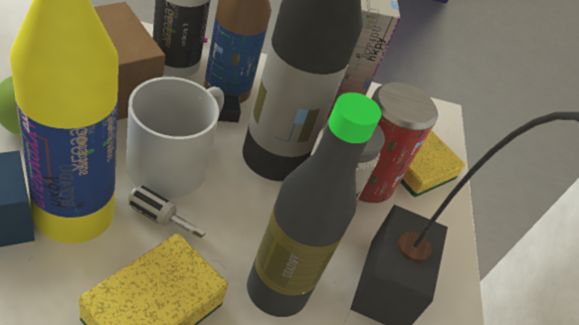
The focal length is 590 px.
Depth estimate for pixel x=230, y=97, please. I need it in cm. ~68.8 centimetres
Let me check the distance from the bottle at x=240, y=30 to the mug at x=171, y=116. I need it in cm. ~11.7 centimetres
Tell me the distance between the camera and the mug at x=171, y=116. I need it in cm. ~62.3 centimetres
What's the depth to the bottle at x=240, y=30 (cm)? ~63.3 centimetres
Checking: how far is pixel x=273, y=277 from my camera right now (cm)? ~49.4 centimetres
